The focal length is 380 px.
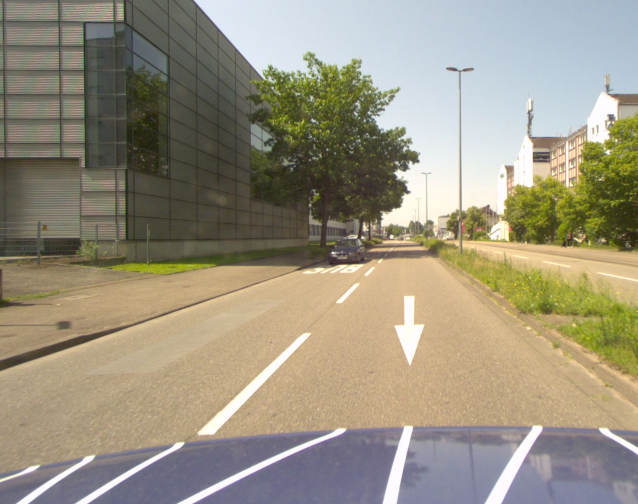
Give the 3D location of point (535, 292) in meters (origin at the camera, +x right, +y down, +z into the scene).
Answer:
(4.12, 0.79, 6.56)

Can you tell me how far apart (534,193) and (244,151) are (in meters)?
31.9

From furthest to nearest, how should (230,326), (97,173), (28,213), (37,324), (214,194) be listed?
1. (214,194)
2. (28,213)
3. (97,173)
4. (37,324)
5. (230,326)

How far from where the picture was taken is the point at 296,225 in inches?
1809

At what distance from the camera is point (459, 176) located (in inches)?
755

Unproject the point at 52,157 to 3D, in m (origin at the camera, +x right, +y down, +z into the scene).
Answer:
(-11.49, -4.32, 20.45)

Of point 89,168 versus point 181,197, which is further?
point 181,197

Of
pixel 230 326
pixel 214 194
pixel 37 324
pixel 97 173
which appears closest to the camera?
pixel 230 326

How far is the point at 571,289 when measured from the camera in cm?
709

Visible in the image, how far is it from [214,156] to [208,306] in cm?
1920

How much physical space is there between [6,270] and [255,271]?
7762 millimetres

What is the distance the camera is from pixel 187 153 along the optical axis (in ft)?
80.2

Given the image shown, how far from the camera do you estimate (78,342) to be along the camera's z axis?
23.9 ft

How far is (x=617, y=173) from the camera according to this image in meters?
21.9

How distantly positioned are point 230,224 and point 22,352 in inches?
921

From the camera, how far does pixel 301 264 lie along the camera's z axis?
21177 mm

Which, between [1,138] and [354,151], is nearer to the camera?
[1,138]

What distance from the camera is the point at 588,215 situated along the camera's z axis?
31396 millimetres

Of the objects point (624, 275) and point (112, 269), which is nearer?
point (624, 275)

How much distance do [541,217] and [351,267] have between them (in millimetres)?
31292

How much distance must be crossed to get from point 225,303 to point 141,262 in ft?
38.1

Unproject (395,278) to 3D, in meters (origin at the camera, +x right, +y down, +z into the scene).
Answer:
(2.90, 0.99, 13.80)

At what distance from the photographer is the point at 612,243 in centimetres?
2601
